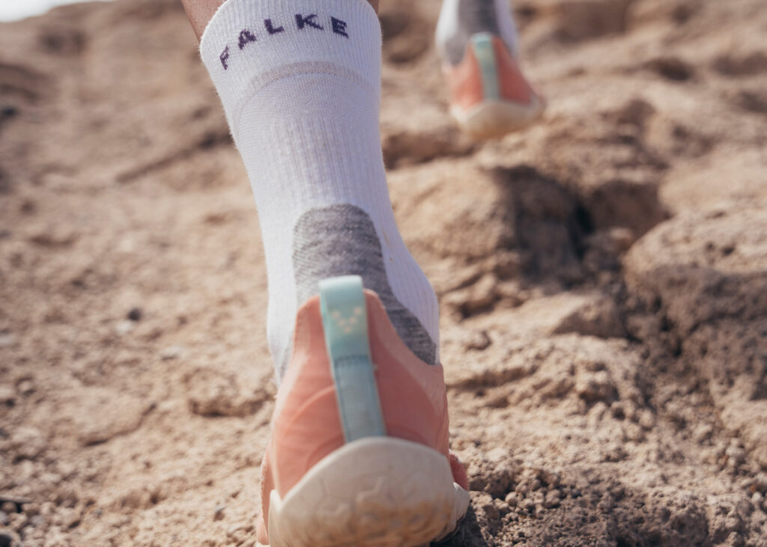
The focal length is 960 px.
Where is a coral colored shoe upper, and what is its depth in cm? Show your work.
Position in the image: (320, 408)
Edge pixels: (263, 462), (440, 366)
Apparent size = √((440 - 263)² + (462 - 366)²) = 201 px
Real size ≈ 8.7 cm
Distance from the camera = focal length · real size / apparent size = 960 · 8.7 / 201 = 41.6 cm
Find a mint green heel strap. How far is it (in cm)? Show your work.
Position in the image: (350, 357)
Edge pixels: (338, 277), (364, 437)
Apparent size = √((364 - 338)² + (437 - 277)²) = 162 px
Real size ≈ 6.9 cm
Distance from the camera = focal length · real size / apparent size = 960 · 6.9 / 162 = 40.9 cm
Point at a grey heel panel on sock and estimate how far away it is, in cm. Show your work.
Position in the image: (351, 256)
Edge pixels: (302, 215), (436, 363)
Apparent size = √((436 - 302)² + (363 - 215)²) = 200 px
Real size ≈ 9.3 cm
Distance from the camera = focal length · real size / apparent size = 960 · 9.3 / 200 = 44.6 cm
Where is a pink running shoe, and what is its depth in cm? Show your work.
Position in the image: (490, 90)
Edge pixels: (467, 42), (511, 132)
Apparent size = √((511 - 467)² + (132 - 42)²) = 100 px
Real size ≈ 8.4 cm
Distance from the camera = focal length · real size / apparent size = 960 · 8.4 / 100 = 80.6 cm
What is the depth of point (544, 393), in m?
0.59
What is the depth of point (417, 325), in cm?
45.2
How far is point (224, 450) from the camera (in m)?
0.60
